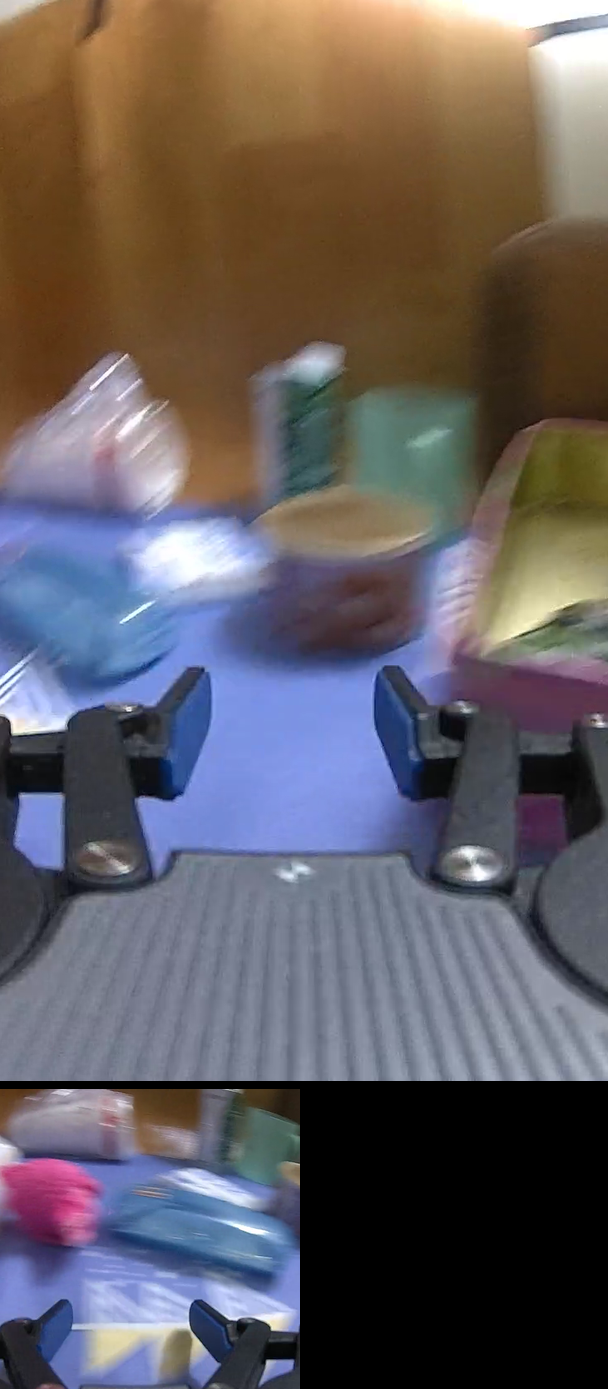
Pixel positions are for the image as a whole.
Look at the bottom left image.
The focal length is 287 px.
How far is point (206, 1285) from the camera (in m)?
0.187
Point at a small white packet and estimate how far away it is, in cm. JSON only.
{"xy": [208, 1184], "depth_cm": 28.7}
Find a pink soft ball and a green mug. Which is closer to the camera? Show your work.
Pink soft ball: pixel (51, 1200), depth ≈ 17.0 cm
Green mug: pixel (271, 1147), depth ≈ 33.5 cm
Depths: 17.0 < 33.5
Closer to the camera: pink soft ball
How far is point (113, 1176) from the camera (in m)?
0.308
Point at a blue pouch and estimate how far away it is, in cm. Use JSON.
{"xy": [198, 1229], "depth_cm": 19.8}
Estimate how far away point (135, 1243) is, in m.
0.212
